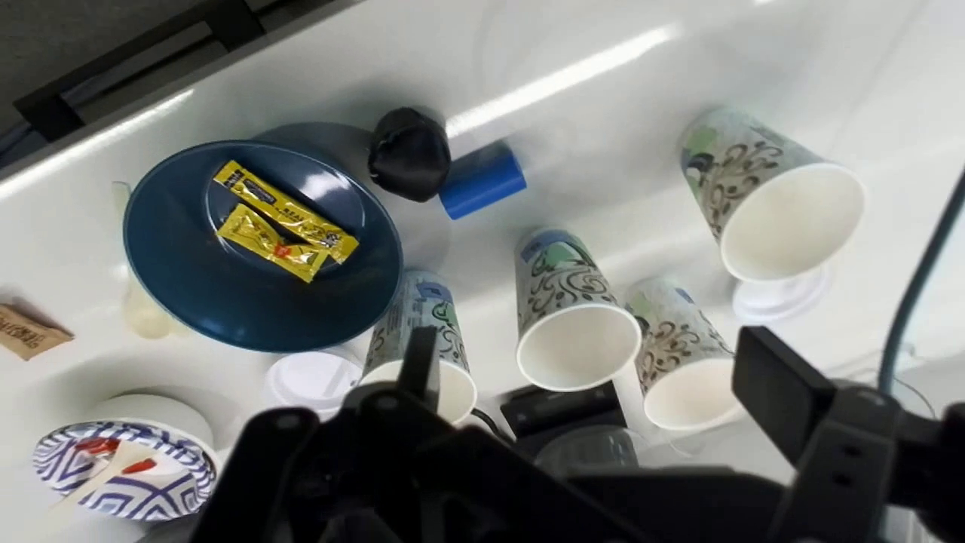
Q1. is the block at <482, 181> thinner than 11cm across
A1. Yes

Q2. Please tell me the depth of the bowl at <170, 279> as seen from the camera. Reply in plain English.
A2. The bowl at <170, 279> sits about 38.7cm away.

